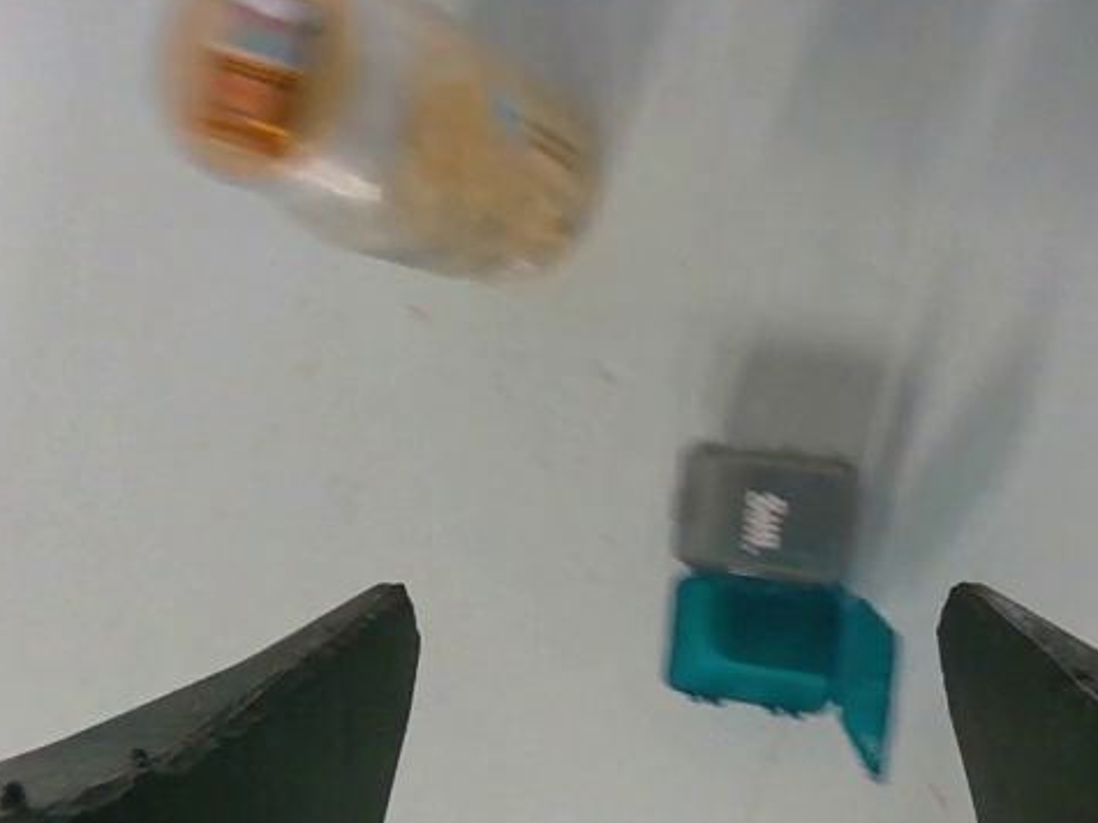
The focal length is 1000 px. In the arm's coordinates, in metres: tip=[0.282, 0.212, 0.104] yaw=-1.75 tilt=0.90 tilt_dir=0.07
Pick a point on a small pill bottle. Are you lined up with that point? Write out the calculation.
Small pill bottle: pixel (343, 105)
Spot straight below the gripper: (774, 564)
Gap right in the picture ≈ -0.054 m
Gap up in the picture ≈ 0.079 m
Picture right, in the arm's axes = (cos(yaw), sin(yaw)) = (cos(-1.75), sin(-1.75)) = (-0.178, -0.984)
Picture up, in the arm's axes = (-sin(yaw), cos(yaw)) = (0.984, -0.178)
Move = gap right × picture right + gap up × picture up = -0.054 × (-0.178, -0.984) + 0.079 × (0.984, -0.178) = (0.087, 0.039) m
New position = tip + move = (0.282, 0.212) + (0.087, 0.039) = (0.369, 0.251) m
Distance to move = √(0.087² + 0.039²) = 0.095 m
Lined up (within 0.02 m)? 0.095 ≥ 0.02, so no
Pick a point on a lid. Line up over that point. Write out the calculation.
Lid: pixel (865, 650)
Spot straight below the gripper: (774, 564)
Gap right in the picture ≈ 0.021 m
Gap up in the picture ≈ -0.016 m
Picture right, in the arm's axes = (cos(yaw), sin(yaw)) = (cos(-1.75), sin(-1.75)) = (-0.178, -0.984)
Picture up, in the arm's axes = (-sin(yaw), cos(yaw)) = (0.984, -0.178)
Move = gap right × picture right + gap up × picture up = 0.021 × (-0.178, -0.984) + (-0.016) × (0.984, -0.178) = (-0.019, -0.018) m
New position = tip + move = (0.282, 0.212) + (-0.019, -0.018) = (0.263, 0.194) m
Distance to move = √((-0.019)² + (-0.018)²) = 0.026 m
Lined up already (within 0.02 m)? 0.026 ≥ 0.02, so no
